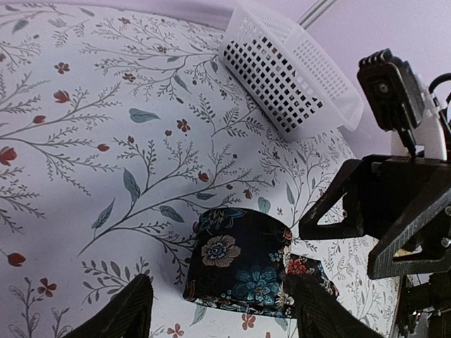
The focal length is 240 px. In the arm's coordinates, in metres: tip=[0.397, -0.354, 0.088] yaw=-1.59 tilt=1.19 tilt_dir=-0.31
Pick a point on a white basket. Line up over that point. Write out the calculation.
White basket: pixel (294, 81)
Spot straight below the gripper: (155, 297)
Gap right in the picture: about 0.110 m
Gap up in the picture: about 0.247 m
Picture right, in the arm's axes = (cos(yaw), sin(yaw)) = (cos(-1.59), sin(-1.59)) = (-0.019, -1.000)
Picture up, in the arm's axes = (-sin(yaw), cos(yaw)) = (1.000, -0.019)
Move = gap right * picture right + gap up * picture up = 0.110 * (-0.019, -1.000) + 0.247 * (1.000, -0.019) = (0.245, -0.115) m
Target = tip + move = (0.397, -0.354) + (0.245, -0.115) = (0.642, -0.469) m
Distance to move = sqrt(0.245^2 + (-0.115)^2) = 0.271 m
Lined up before moving (within 0.02 m)? 0.271 >= 0.02, so no
